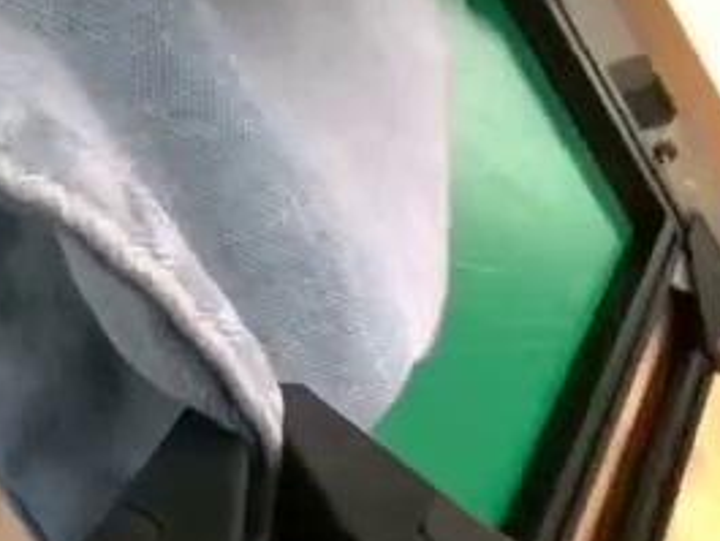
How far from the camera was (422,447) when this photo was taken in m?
0.344

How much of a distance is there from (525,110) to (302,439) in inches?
15.60

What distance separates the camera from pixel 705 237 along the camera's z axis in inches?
21.48

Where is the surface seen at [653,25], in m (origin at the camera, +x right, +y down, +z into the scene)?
(0.163, -0.140, 0.551)

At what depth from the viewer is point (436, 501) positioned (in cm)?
7.5

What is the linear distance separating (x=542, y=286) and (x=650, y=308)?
79 mm

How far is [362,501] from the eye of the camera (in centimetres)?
7.4

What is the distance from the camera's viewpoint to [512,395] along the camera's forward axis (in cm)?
39.7

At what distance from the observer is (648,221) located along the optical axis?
52.0 cm

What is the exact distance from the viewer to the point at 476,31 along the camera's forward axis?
444mm

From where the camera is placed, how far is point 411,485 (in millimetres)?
77

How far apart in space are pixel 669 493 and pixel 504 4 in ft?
0.828

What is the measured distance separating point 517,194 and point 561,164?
49 millimetres

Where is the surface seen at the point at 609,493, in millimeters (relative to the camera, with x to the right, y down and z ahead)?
(109, 101, 425)

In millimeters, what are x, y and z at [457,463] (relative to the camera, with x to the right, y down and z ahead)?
(36, 75, 358)

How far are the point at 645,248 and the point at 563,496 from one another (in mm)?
173

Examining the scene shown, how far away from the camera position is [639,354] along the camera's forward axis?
0.463 metres
